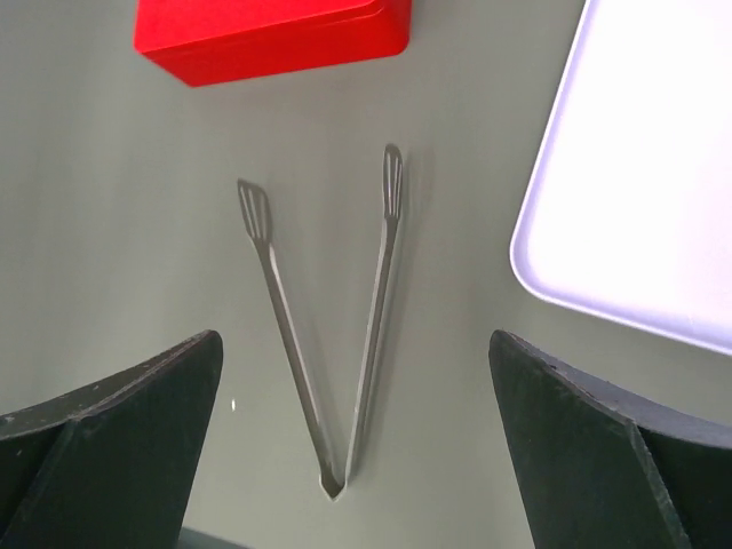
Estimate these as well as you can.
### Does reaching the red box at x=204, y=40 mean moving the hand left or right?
left

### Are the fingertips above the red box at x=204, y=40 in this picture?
no

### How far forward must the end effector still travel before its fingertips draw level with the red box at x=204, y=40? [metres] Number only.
0.324

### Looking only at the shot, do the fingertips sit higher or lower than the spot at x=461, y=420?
higher

